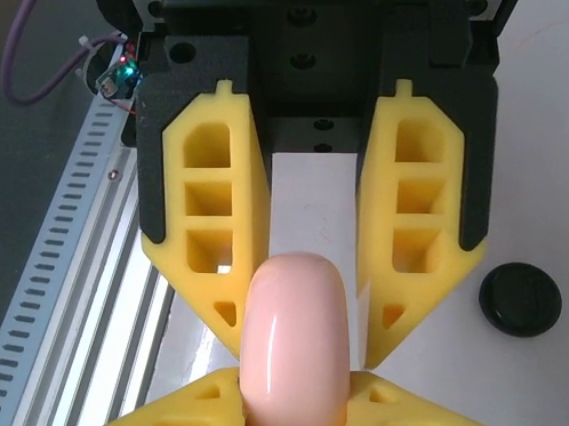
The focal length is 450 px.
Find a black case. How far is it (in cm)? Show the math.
Location: (520, 299)
Endpoints: (494, 326), (546, 273)
Size in the image = √((546 − 494)² + (326 − 273)²) = 74 px
Real size ≈ 4.8 cm
Depth = focal length × real size ÷ size in the image = 450 × 4.8 ÷ 74 = 29.2 cm
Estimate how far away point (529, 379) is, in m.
0.28
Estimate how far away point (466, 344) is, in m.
0.29
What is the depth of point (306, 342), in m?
0.07
